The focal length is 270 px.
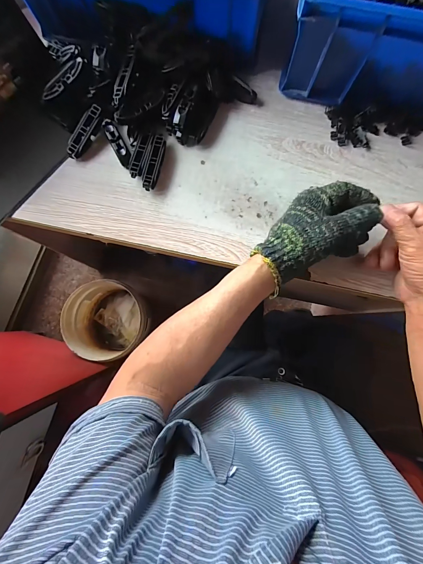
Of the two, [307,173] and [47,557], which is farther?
[307,173]

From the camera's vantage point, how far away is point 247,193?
0.381m

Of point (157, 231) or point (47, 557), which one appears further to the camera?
point (157, 231)

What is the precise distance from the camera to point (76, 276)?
3.711ft

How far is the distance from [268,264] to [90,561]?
10.39 inches

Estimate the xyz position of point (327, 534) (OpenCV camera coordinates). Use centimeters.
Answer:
(8.3, 18.0, 19.0)

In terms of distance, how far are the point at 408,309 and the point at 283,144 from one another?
0.279 meters

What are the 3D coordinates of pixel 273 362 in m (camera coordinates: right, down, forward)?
(0.107, 0.138, 0.457)

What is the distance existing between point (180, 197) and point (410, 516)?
0.412 meters

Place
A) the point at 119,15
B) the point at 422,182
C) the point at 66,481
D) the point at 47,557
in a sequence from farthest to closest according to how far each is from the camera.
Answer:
the point at 422,182 → the point at 119,15 → the point at 66,481 → the point at 47,557

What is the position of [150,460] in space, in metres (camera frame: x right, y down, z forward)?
(-0.056, 0.163, 0.242)

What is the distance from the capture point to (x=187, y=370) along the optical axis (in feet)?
1.035

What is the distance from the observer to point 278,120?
0.394m

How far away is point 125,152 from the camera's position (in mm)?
366

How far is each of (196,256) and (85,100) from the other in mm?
266

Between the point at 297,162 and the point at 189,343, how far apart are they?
301 mm

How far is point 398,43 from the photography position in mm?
300

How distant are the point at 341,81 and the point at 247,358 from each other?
0.444m

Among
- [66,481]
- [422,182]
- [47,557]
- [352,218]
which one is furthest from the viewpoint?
[422,182]

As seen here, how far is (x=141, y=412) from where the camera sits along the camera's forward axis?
0.274 m

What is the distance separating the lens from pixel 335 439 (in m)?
0.288

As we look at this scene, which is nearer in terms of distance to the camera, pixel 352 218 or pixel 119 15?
pixel 352 218

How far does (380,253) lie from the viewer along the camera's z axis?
334mm
